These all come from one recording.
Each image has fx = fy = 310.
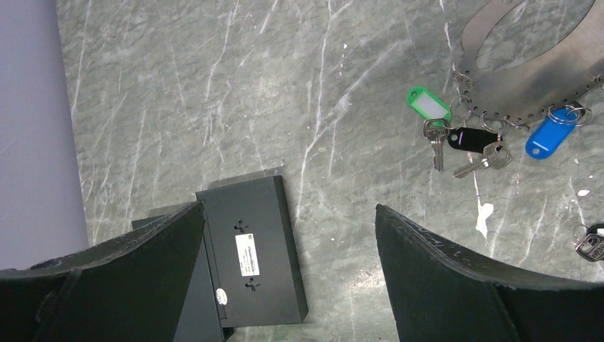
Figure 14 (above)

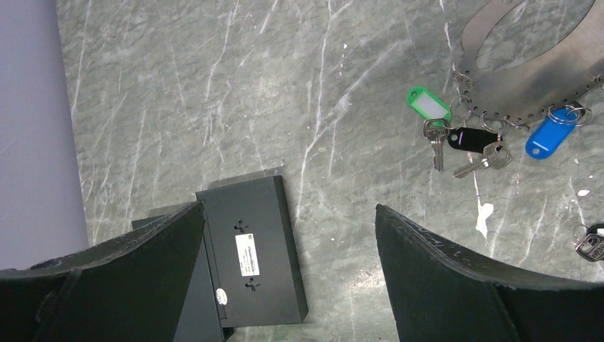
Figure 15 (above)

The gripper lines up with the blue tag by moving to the right.
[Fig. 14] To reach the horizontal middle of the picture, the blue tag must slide left.
